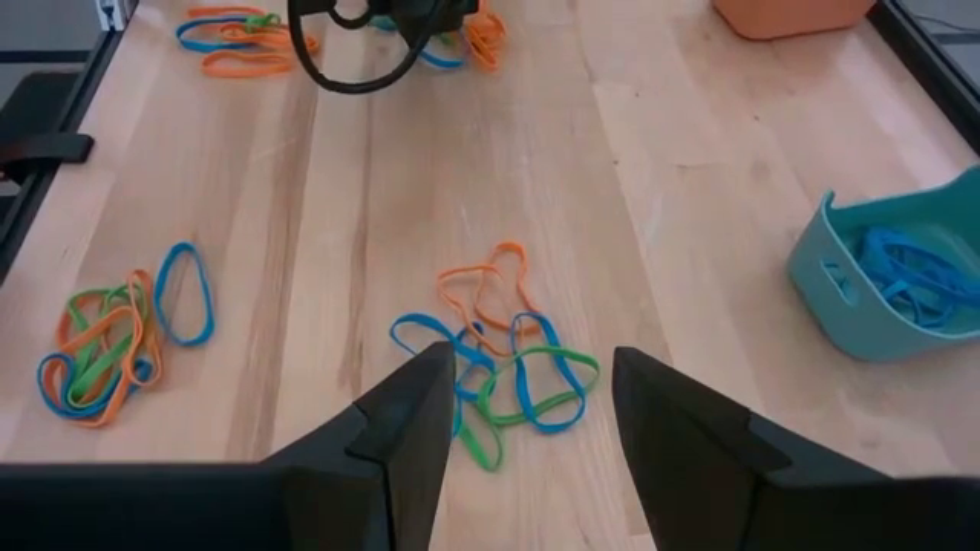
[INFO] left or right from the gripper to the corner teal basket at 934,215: Right.
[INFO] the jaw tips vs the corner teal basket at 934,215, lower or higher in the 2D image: Lower.
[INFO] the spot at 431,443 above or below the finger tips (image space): Below.
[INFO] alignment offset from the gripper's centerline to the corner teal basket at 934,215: 30.0 cm to the right / 2.5 cm down.
